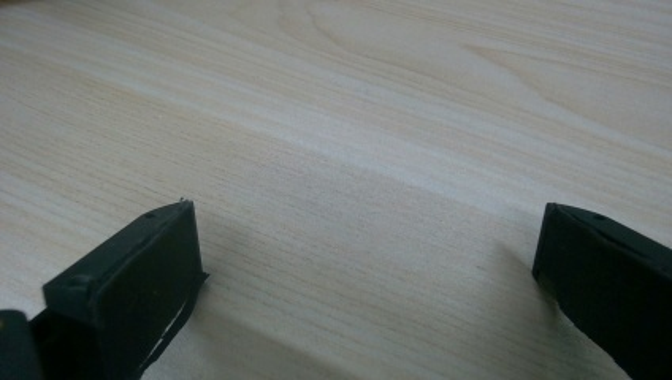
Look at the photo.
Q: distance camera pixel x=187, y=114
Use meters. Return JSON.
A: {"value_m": 0.123}
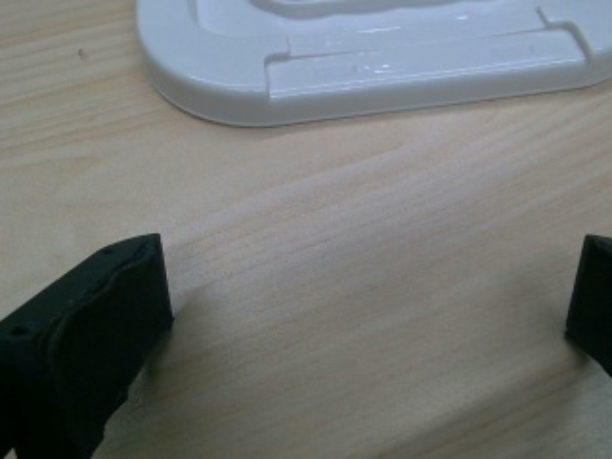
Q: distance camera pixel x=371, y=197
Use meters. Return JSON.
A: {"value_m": 0.111}
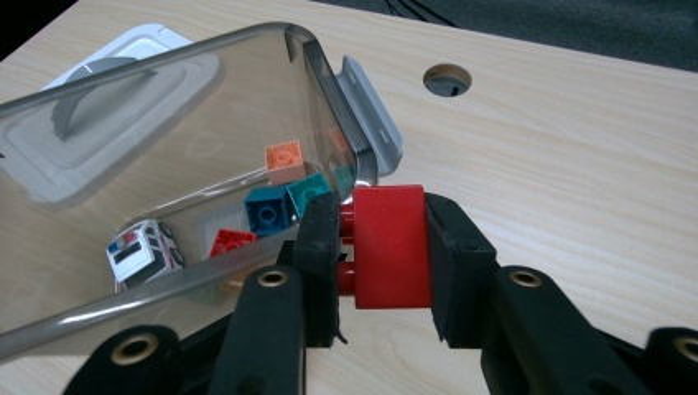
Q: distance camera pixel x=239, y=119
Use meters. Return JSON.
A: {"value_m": 0.288}
